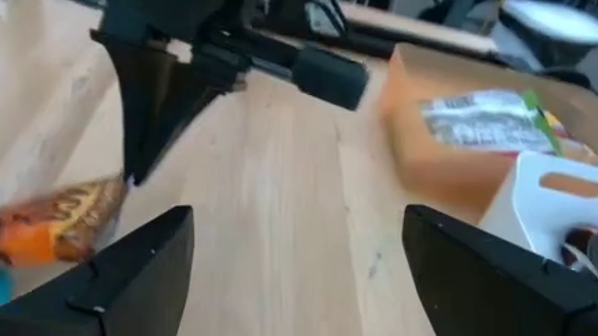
(1) Distance from camera to the point at column 447, row 287: does it exceed 20 centimeters?
Solution: No
(2) Depth estimate for the point at column 587, row 61, please. In cm, please. Number only.
Solution: 333.7
(3) Please report the distance between the lens and the point at column 365, row 194. In cm, please. Number only.
Solution: 41.5
(4) In this image, which is closer: the point at column 392, row 37 or the point at column 163, row 172?
Solution: point at column 163, row 172
